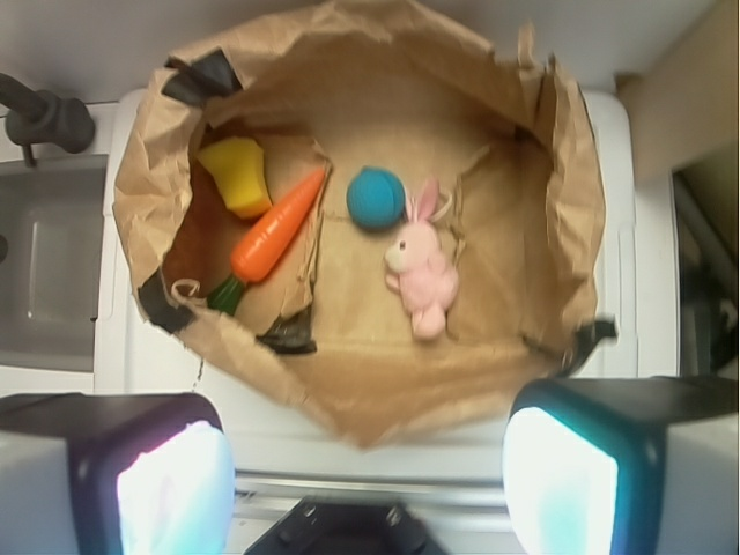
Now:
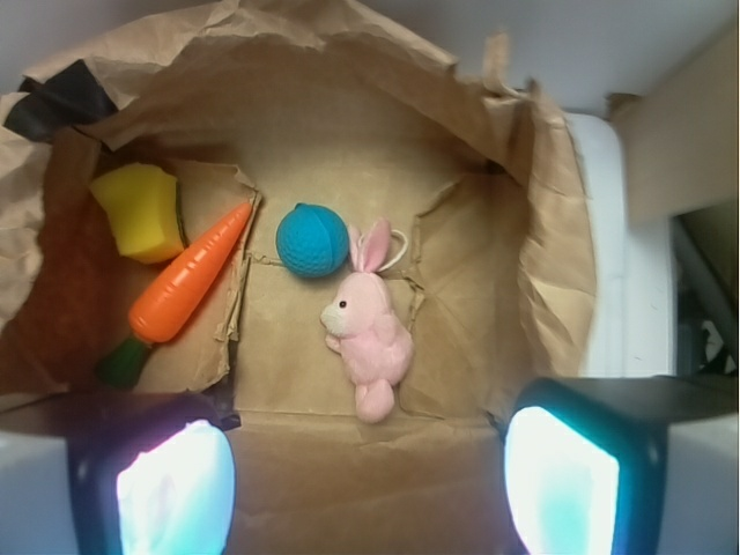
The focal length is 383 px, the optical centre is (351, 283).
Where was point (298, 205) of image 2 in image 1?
[365, 169]
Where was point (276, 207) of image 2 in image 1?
[342, 174]
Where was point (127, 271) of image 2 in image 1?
[222, 227]
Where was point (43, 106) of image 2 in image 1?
[190, 81]
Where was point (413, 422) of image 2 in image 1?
[459, 345]
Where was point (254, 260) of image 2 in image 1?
[326, 217]
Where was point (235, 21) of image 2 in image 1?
[331, 20]
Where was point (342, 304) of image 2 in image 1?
[402, 245]
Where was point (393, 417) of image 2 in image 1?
[443, 341]
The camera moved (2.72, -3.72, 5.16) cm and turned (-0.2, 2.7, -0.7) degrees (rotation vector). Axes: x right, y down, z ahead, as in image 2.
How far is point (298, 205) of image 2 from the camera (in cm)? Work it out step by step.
In image 1: (365, 169)
Lens distortion: small
Corrected for the turn = (365, 169) rotated by (0.2, -2.7, 0.7) degrees = (348, 168)
Parallax in x = 348 - 298 = 50 px
Pixels from centre = 348 - 351 = -3 px
Depth = (focal length * move right - pixels from centre * move ahead) / parallax = (383 * 2.72 - (-3) * 5.16) / 50 = (1041.76 - (-15.48)) / 50 = 1057.24 / 50 = 21.1 cm
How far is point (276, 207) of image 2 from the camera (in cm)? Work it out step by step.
In image 1: (342, 174)
Lens distortion: small
Corrected for the turn = (342, 174) rotated by (0.2, -2.7, 0.7) degrees = (325, 172)
Parallax in x = 325 - 276 = 49 px
Pixels from centre = 325 - 351 = -26 px
Depth = (focal length * move right - pixels from centre * move ahead) / parallax = (383 * 2.72 - (-26) * 5.16) / 49 = (1041.76 - (-134.16)) / 49 = 1175.92 / 49 = 24.0 cm
